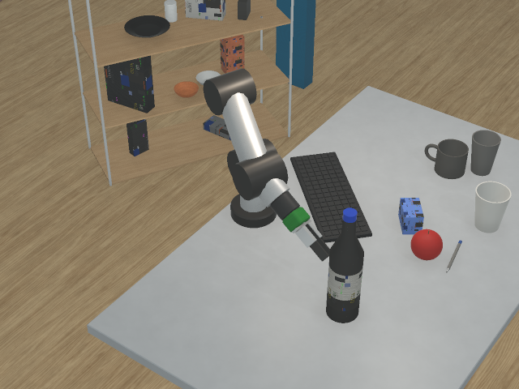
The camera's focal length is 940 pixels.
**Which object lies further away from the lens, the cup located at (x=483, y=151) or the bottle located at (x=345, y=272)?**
The cup.

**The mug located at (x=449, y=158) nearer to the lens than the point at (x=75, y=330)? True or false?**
True.

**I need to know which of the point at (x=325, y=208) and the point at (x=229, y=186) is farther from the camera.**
The point at (x=229, y=186).

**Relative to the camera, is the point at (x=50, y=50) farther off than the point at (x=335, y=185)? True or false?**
True.

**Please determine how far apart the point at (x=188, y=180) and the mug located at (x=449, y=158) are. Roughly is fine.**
6ft.

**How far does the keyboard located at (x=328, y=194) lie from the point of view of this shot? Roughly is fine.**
8ft.

